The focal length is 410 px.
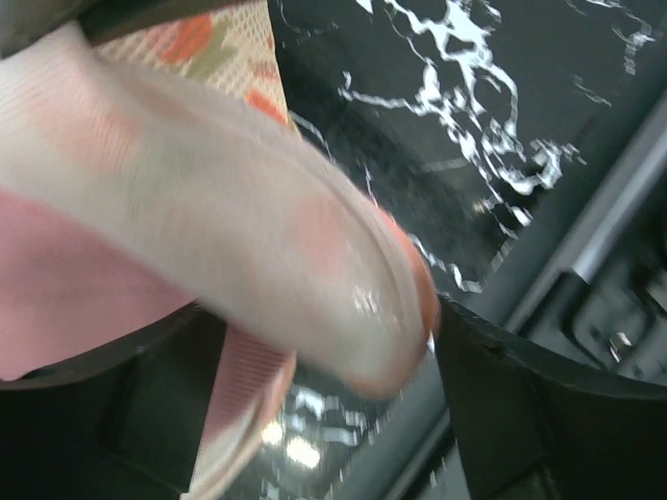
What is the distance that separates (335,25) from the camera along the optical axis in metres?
0.19

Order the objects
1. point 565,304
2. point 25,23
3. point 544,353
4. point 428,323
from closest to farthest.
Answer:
point 25,23 < point 544,353 < point 428,323 < point 565,304

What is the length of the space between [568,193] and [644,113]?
81 millimetres

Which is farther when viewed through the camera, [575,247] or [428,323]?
[575,247]

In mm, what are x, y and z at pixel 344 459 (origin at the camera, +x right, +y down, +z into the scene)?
(5, 105, 206)

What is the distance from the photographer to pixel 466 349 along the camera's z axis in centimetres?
11.1

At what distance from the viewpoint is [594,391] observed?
0.216 feet

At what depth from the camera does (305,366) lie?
0.20 metres

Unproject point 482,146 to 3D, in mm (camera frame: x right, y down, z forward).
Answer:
(77, -56, 212)

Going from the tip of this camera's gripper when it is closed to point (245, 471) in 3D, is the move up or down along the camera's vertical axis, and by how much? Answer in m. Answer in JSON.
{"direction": "down", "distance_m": 0.086}

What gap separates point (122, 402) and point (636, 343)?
0.875 feet

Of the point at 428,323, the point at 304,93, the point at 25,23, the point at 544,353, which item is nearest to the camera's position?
the point at 25,23

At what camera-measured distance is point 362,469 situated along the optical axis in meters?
0.21

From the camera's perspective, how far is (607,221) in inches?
9.28

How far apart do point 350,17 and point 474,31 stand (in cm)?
6.6

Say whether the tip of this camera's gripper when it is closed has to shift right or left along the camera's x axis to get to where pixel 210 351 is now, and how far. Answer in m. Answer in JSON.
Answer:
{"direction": "left", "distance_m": 0.037}

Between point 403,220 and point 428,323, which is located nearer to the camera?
point 428,323

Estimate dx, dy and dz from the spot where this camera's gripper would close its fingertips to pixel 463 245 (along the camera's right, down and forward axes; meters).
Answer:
(0.069, -0.024, 0.064)

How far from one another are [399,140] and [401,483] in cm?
18.2

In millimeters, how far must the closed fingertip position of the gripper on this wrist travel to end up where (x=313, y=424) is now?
84

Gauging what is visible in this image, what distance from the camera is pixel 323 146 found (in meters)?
0.19

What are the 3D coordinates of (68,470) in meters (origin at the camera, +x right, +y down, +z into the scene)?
(-0.042, 0.034, 0.064)

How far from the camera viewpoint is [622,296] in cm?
22.8

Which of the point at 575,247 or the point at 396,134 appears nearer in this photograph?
the point at 396,134

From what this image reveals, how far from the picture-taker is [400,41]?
198 millimetres

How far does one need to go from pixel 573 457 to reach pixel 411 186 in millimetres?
157

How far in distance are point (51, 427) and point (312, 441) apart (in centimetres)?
16.3
